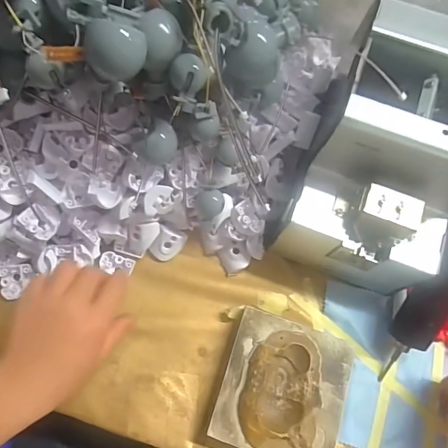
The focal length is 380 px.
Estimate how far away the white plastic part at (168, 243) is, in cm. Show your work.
Opposite edges: (175, 230), (159, 261)
Physical span ≈ 3.5 cm
Span in the image = sqrt((175 - 159)^2 + (261 - 230)^2) = 35 px
Depth = focal length * physical span / span in the image = 380 * 3.5 / 35 = 38.0 cm
